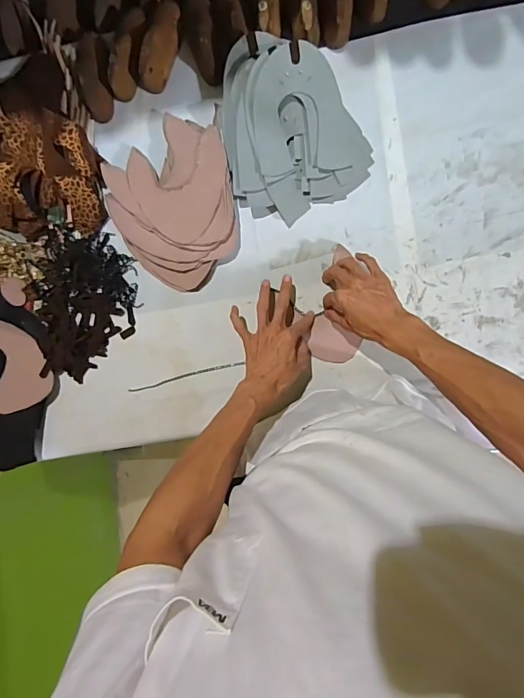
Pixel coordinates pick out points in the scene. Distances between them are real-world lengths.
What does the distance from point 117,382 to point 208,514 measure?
1.196 ft

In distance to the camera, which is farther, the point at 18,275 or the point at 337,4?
the point at 18,275

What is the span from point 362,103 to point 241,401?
0.498 m

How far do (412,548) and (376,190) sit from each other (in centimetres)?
55.5

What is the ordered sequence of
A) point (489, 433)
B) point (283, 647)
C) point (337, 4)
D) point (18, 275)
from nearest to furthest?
point (283, 647) < point (489, 433) < point (337, 4) < point (18, 275)

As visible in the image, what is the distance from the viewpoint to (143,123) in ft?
2.240

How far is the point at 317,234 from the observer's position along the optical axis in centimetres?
65.5

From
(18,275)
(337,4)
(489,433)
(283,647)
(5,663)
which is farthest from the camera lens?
(5,663)

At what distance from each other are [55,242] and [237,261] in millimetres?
312

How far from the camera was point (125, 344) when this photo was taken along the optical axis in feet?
2.299

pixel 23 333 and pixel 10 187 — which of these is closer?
pixel 10 187

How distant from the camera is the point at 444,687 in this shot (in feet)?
0.549

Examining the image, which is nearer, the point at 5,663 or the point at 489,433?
the point at 489,433

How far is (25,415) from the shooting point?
0.705 meters

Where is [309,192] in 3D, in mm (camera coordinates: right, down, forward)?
(74, -247, 636)

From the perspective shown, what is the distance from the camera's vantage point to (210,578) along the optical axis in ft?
0.924

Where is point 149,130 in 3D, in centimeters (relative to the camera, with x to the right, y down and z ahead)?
(-19.1, -37.0, 68.5)

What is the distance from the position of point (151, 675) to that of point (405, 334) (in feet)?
1.373

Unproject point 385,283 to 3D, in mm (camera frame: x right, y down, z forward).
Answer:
(173, -91, 564)

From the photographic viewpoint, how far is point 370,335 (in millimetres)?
543

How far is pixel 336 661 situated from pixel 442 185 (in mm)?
650

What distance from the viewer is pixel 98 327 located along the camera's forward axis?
0.698 metres

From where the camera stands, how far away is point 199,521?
1.329 feet
